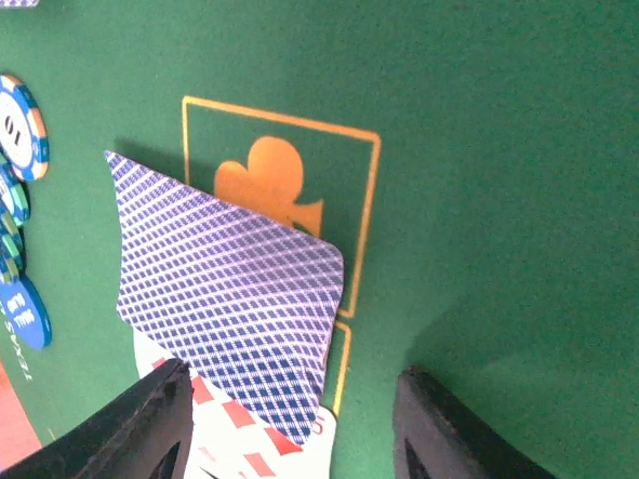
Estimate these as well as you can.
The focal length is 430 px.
Q1. The blue disc at (20,300): how far in front of the fingers, along the direction the hand points?
A1. 10.5 centimetres

Q2. Align with the blue disc at (20,300): left or right?
A2. Left

